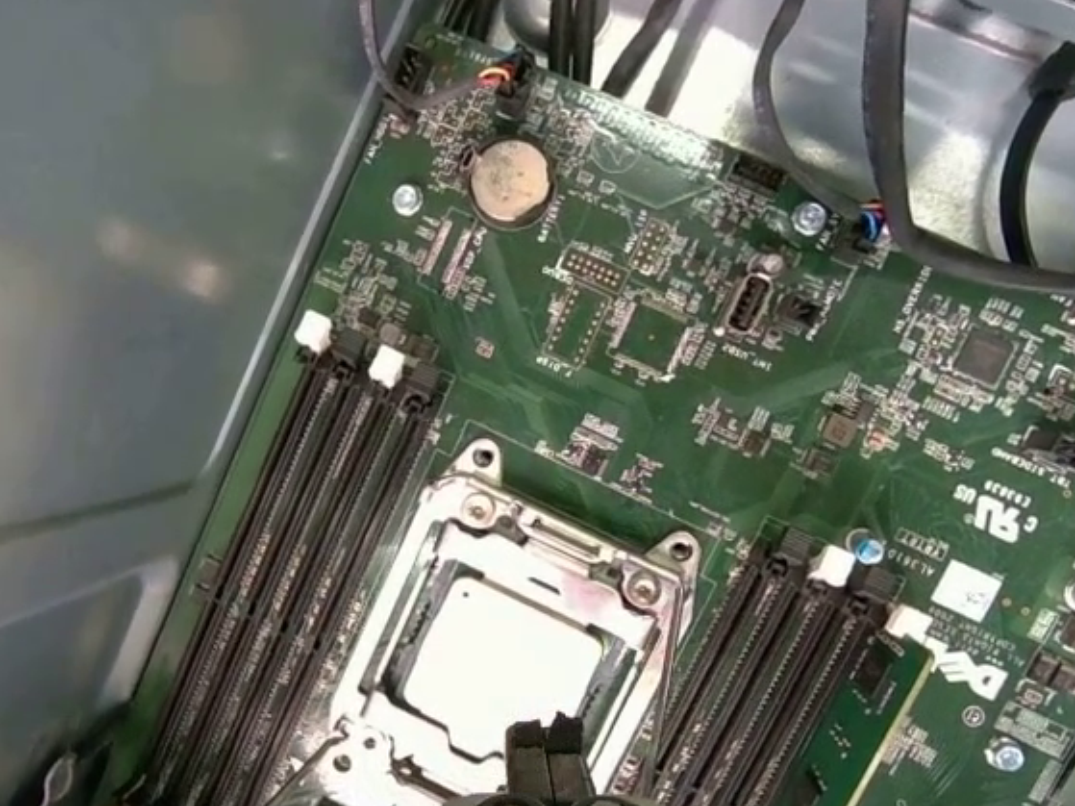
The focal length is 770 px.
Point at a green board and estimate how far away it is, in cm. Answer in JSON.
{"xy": [875, 410], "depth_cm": 18.5}
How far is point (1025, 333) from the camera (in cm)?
18.1
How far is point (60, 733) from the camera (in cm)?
19.7
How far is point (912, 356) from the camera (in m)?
0.185
